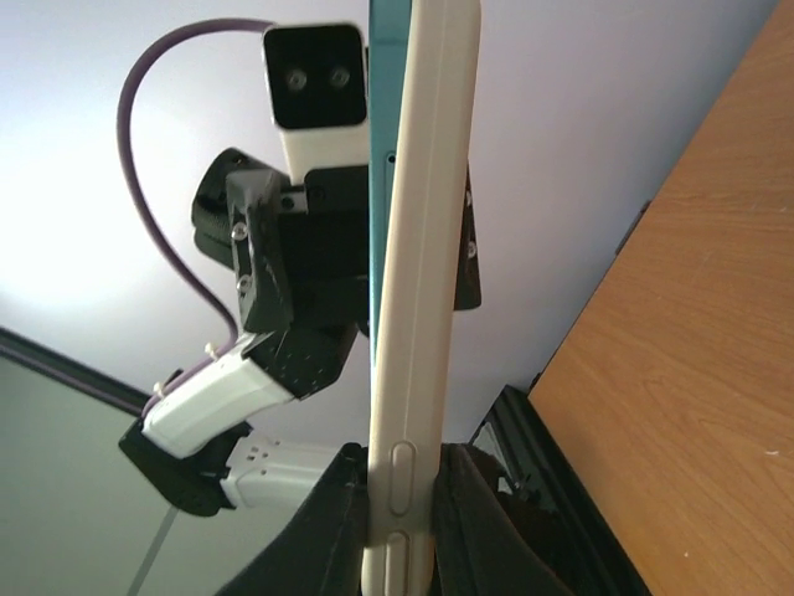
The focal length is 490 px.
Question: camera image wise should i go up or down to be aiming at the white case at (x=410, y=385)
Answer: Up.

